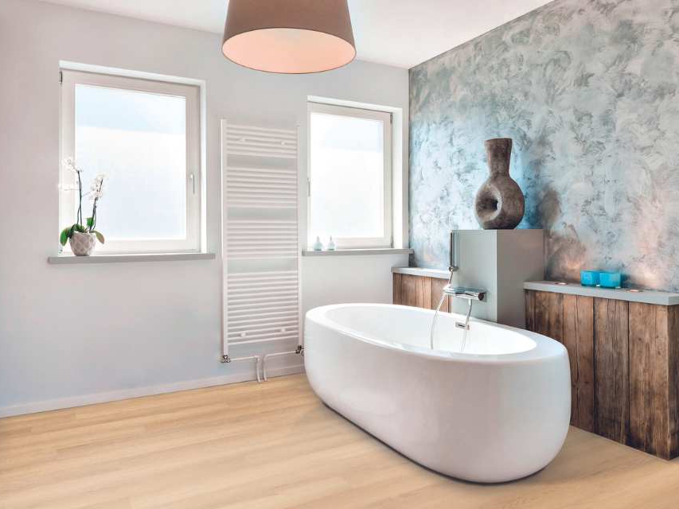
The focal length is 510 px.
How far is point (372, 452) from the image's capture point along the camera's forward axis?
241 centimetres

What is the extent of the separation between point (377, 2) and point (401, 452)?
2.48m

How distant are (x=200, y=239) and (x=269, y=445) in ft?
5.23

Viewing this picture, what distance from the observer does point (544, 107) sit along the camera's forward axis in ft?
9.92

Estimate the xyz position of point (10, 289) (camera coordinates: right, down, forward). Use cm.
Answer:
(-188, 20, 290)

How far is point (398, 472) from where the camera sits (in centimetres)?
221

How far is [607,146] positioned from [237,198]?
2.27m

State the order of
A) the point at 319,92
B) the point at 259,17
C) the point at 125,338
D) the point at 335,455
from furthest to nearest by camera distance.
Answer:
the point at 319,92
the point at 125,338
the point at 335,455
the point at 259,17

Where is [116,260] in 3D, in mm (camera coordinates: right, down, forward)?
(-1365, 37, 3112)

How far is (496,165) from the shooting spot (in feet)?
10.1

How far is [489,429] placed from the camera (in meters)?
1.97

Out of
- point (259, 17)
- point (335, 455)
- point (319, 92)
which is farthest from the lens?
point (319, 92)

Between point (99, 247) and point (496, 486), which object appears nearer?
point (496, 486)

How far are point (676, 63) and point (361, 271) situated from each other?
241cm

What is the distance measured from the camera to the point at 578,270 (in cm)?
288

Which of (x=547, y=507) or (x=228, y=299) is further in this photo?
(x=228, y=299)

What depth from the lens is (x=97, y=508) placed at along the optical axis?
1936 millimetres

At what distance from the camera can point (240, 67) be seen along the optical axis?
3534 mm

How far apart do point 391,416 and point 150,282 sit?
1.82 metres

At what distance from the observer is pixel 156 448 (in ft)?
8.18

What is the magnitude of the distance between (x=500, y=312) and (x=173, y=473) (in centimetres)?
191

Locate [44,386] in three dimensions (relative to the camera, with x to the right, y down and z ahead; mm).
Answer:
(-1736, 779, 2986)

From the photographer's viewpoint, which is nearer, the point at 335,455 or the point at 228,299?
the point at 335,455
